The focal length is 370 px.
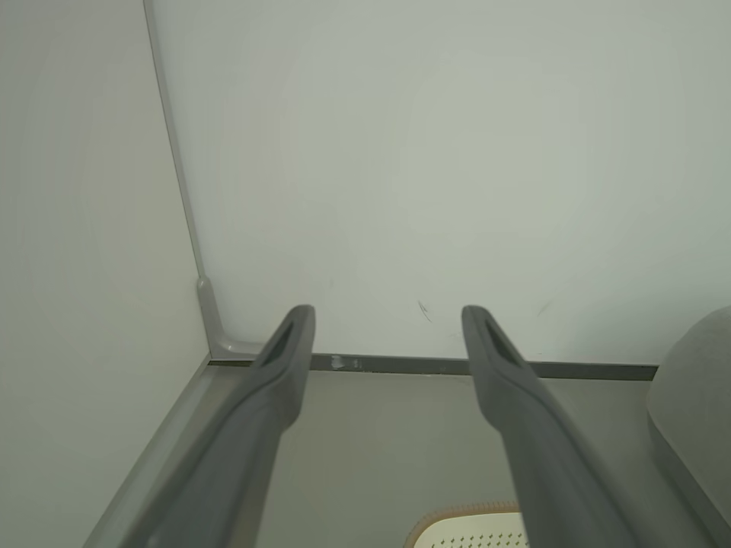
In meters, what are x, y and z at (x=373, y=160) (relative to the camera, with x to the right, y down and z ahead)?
(0.016, -0.217, 0.716)

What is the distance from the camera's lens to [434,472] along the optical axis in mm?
649

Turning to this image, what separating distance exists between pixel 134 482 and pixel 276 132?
0.650 m

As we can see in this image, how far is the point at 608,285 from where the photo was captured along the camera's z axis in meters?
0.755

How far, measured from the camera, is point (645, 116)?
0.616 metres

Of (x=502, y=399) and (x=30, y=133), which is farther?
(x=30, y=133)

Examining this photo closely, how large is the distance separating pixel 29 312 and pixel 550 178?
31.93 inches

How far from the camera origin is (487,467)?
653mm

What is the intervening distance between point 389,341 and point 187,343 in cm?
43.4

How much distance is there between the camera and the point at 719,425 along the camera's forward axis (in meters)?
0.451

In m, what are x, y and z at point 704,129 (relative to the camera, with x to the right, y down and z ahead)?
(0.613, -0.265, 0.607)

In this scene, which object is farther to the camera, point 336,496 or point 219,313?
point 219,313

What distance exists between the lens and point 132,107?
2.041ft

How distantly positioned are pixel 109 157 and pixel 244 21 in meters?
0.321

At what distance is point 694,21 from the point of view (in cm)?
54.4

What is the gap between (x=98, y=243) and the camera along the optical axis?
1.786 feet

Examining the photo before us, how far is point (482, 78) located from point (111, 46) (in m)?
0.583

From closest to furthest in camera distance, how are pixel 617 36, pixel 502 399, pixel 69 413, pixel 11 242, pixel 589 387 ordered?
pixel 502 399
pixel 11 242
pixel 69 413
pixel 617 36
pixel 589 387

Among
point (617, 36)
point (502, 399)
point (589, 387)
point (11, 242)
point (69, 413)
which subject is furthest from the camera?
point (589, 387)

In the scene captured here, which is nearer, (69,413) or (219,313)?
(69,413)

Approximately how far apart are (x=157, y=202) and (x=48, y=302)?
0.281 m

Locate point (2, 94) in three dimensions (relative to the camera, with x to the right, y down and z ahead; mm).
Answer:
(-384, -190, 402)

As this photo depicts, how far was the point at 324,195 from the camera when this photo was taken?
2.473ft
